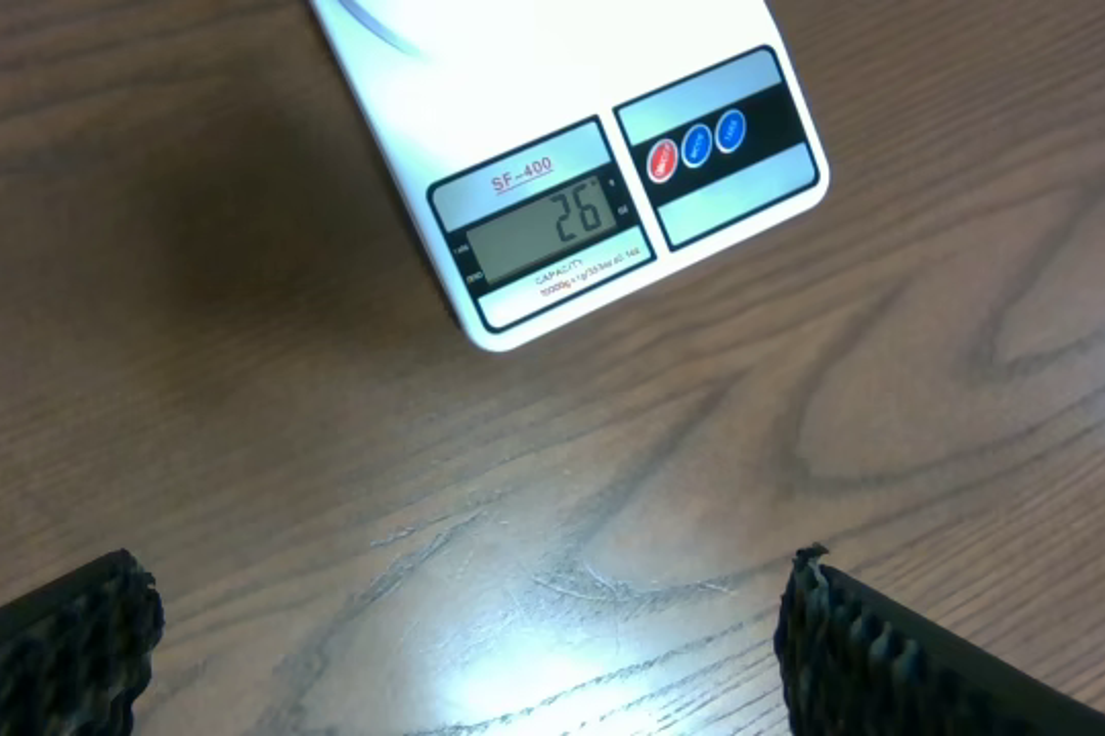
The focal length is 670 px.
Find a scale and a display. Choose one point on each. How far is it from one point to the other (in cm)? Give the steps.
Scale: at (594, 125), depth ~ 23.3 cm
Display: at (561, 221), depth ~ 23.2 cm
Offset in the image plane ~ 3.6 cm
Depth offset = 23.3 - 23.2 = 0.1 cm
Total distance = sqrt(offset in the image plane**2 + depth offset**2) = sqrt(3.6**2 + 0.1**2) = 3.6 cm
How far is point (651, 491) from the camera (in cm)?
24.8
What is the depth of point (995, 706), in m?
0.061
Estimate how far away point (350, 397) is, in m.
0.237
